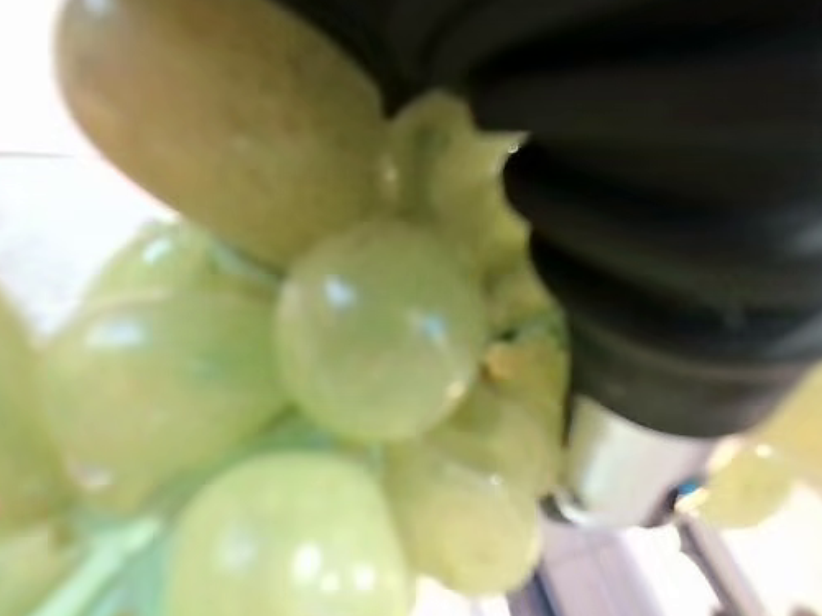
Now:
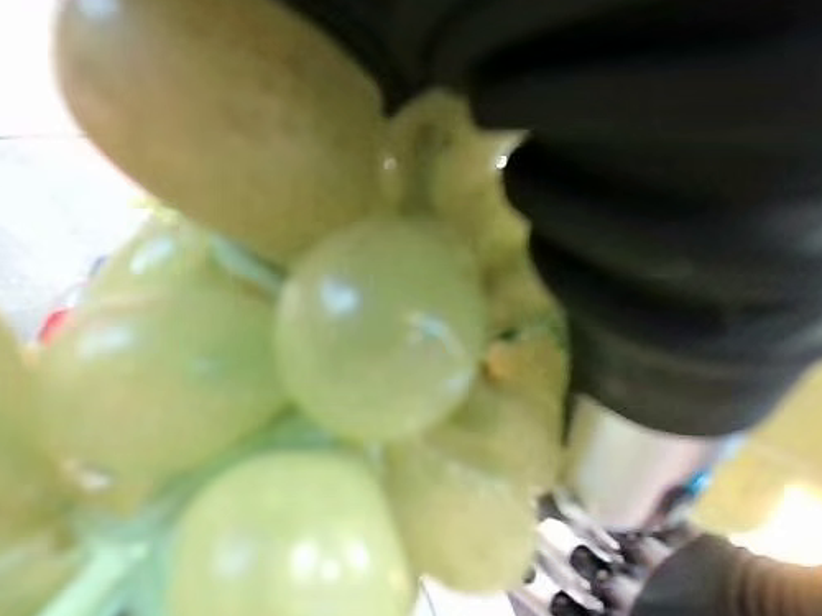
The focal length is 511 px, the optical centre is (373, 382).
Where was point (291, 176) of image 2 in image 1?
moved
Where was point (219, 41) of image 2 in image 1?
moved
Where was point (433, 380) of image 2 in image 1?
moved
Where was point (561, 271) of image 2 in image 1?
on the gripper
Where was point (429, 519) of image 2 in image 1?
moved
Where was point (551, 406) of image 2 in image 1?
moved
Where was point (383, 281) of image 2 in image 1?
moved
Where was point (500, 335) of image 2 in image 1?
moved
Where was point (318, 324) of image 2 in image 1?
moved
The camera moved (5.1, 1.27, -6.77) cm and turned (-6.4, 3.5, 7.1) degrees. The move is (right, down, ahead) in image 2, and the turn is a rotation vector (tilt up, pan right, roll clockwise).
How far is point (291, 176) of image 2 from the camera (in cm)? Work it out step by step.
In image 1: it moved, so can't triangulate
Estimated depth: about 6.2 cm
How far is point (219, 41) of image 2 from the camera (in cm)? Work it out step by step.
In image 1: it moved, so can't triangulate
Estimated depth: about 5.4 cm
